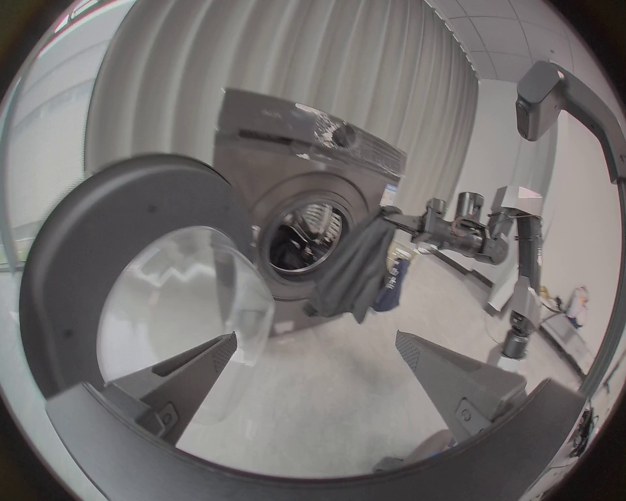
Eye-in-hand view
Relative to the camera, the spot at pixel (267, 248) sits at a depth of 45.6 centimeters.
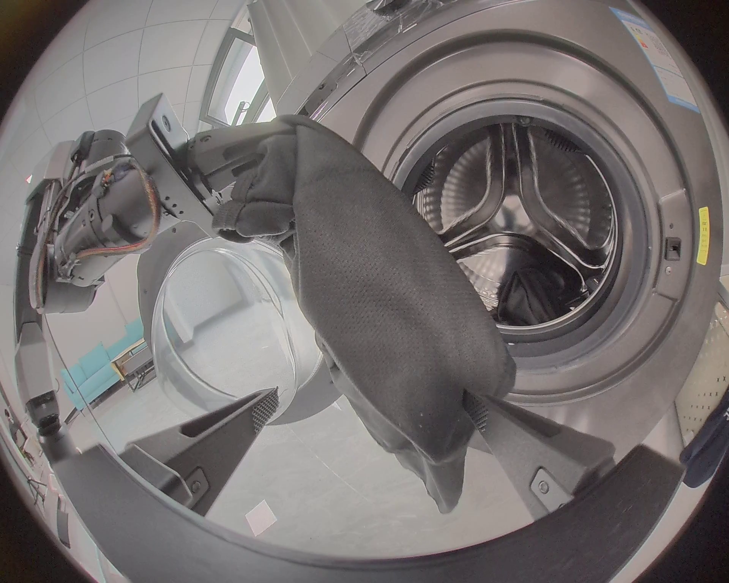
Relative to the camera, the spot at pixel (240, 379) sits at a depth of 29.0 centimeters.
